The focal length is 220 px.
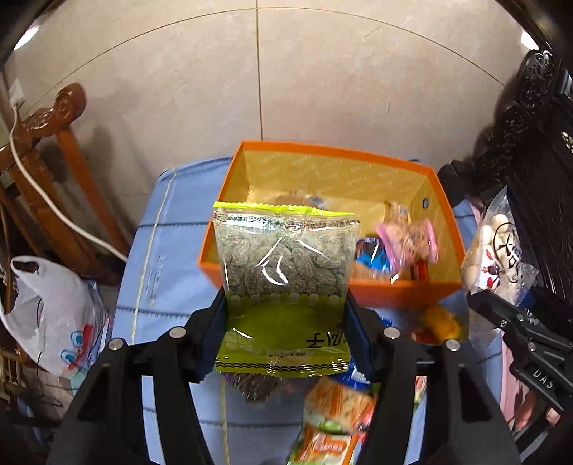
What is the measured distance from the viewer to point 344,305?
10.5 cm

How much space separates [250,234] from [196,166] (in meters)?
0.401

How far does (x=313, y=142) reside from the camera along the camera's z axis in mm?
406

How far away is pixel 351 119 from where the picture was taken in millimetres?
355

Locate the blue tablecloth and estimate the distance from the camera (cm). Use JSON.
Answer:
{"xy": [168, 272], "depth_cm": 32.5}

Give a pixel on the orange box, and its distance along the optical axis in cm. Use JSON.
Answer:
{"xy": [405, 292], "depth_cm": 22.2}

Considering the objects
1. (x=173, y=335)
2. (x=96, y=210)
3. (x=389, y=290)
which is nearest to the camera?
(x=173, y=335)

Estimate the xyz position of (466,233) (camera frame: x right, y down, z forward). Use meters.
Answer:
(0.416, -0.007, 0.378)

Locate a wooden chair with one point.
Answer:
(87, 179)

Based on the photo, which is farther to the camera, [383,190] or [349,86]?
[383,190]

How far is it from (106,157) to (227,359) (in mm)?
560

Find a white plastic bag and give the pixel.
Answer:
(50,315)

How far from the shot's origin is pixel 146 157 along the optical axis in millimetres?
409

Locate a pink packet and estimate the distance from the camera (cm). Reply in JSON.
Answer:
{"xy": [408, 240], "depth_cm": 28.5}

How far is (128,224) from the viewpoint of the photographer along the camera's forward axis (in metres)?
0.630

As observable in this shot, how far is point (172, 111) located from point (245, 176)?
7.73 inches

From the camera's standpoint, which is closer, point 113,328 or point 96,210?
point 113,328

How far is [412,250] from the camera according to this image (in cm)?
28.3

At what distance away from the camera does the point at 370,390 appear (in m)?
0.199

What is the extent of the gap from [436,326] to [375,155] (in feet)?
0.917

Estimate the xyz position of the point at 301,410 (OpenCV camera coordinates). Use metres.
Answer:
(0.023, 0.232, 0.226)

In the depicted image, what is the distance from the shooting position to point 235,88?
11.88 inches
